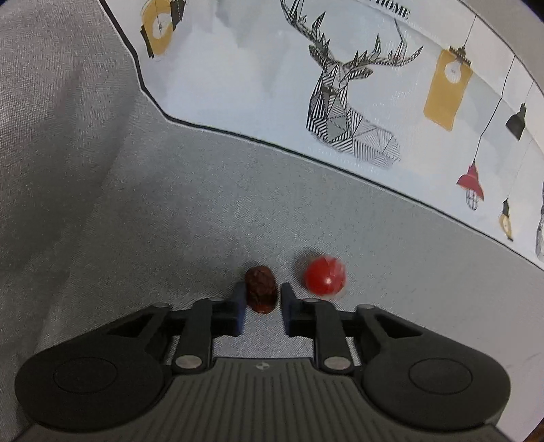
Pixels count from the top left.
| estimated depth of the surface at <93, 122> | 13 centimeters |
| dist the surface at <265, 68> to the surface at <466, 232> | 34 centimeters |
| the surface at <166, 119> camera depth | 21 centimeters |
